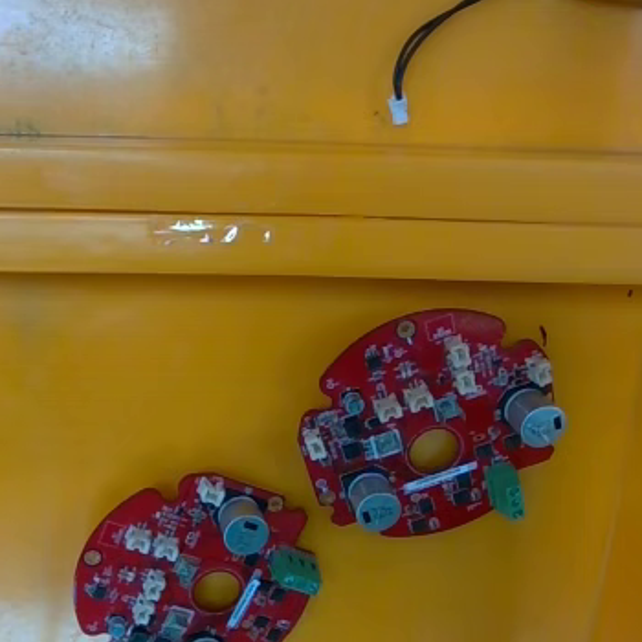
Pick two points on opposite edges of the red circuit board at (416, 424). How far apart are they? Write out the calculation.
Real span ≈ 8.9 cm
Opposite edges: (303, 456), (551, 388)
Apparent span = sqrt((551 - 303)^2 + (456 - 388)^2) = 257 px
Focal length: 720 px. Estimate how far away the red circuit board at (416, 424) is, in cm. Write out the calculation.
Depth = focal length * real span / apparent span = 720 * 8.9 / 257 = 24.9 cm
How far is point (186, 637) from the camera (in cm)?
28.2
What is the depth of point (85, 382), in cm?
25.9
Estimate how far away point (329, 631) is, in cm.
29.4
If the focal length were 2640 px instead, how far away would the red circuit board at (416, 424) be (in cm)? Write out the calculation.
Depth = focal length * real span / apparent span = 2640 * 8.9 / 257 = 91.4 cm
